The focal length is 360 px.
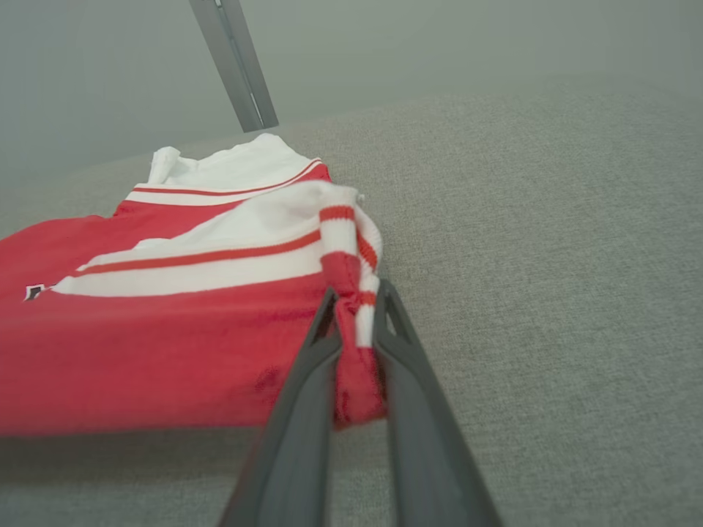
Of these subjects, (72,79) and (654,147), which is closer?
(654,147)

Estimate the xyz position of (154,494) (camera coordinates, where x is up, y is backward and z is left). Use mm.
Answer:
(-95, -144, 81)

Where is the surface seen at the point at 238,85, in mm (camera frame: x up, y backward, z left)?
(275, -544, 174)

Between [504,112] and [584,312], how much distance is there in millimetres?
212

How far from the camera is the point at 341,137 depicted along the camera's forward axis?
31.9cm

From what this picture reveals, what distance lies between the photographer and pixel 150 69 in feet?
1.703

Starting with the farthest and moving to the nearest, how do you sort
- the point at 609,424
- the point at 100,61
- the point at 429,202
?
the point at 100,61, the point at 429,202, the point at 609,424

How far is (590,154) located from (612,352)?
161 mm

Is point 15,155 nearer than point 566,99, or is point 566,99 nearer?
point 566,99

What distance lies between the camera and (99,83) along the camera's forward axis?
0.527 metres

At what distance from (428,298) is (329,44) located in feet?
1.596

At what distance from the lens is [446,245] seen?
0.679ft

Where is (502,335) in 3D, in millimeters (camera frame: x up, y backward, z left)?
(-33, -165, -69)

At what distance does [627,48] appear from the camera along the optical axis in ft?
1.837

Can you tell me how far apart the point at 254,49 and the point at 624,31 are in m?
0.573

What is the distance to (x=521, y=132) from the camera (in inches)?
11.08

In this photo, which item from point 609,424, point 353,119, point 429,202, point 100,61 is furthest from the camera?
point 100,61

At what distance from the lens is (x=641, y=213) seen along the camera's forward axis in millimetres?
204

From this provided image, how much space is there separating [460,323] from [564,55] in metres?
0.602

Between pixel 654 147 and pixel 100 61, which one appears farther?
pixel 100 61

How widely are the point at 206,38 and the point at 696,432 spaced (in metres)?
0.628

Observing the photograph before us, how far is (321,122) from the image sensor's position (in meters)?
0.349

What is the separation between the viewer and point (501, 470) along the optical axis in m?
0.131
